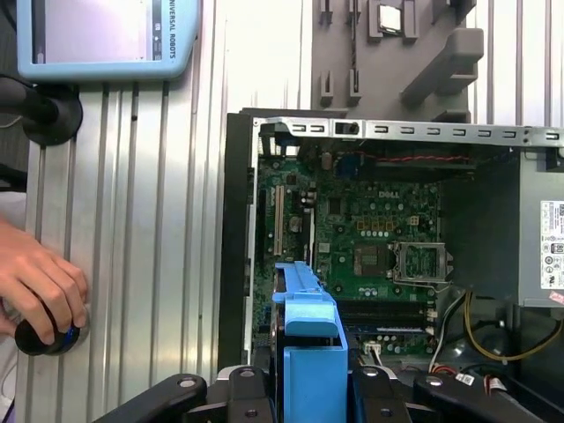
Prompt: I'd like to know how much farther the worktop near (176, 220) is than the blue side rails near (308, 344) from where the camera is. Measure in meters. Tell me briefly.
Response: Something like 0.339 m.

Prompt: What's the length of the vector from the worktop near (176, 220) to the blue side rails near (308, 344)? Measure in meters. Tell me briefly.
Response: About 0.371 m apart.

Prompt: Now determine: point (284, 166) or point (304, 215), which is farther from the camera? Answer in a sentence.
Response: That would be point (284, 166).

